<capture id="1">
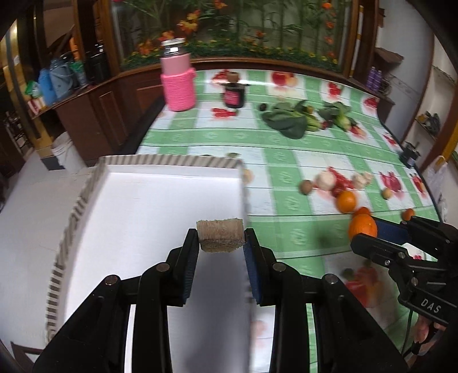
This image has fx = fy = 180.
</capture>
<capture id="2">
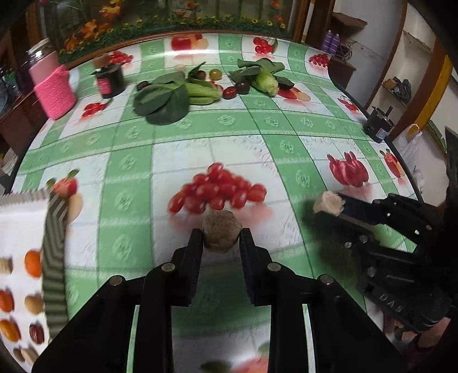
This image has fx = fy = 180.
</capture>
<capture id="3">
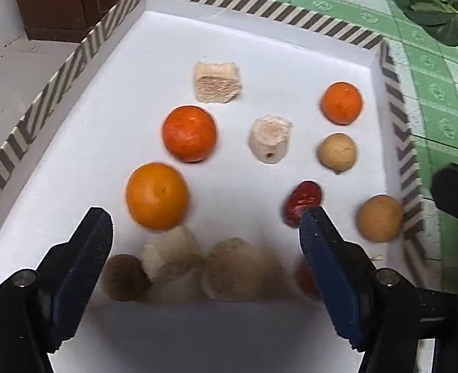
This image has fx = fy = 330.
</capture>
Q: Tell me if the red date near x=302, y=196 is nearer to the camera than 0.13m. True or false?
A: false
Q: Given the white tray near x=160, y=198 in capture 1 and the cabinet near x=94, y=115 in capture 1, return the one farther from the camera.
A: the cabinet
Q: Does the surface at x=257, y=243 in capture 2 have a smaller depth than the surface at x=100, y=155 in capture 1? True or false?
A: true
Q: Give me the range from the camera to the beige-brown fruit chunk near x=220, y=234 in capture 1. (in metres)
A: 0.110m
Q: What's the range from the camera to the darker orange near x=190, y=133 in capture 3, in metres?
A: 0.174m
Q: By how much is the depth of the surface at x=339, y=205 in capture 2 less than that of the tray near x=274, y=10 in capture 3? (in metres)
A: 0.116m
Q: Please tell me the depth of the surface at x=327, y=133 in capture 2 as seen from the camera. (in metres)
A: 0.242m
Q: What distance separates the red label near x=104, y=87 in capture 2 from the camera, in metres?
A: 0.236m
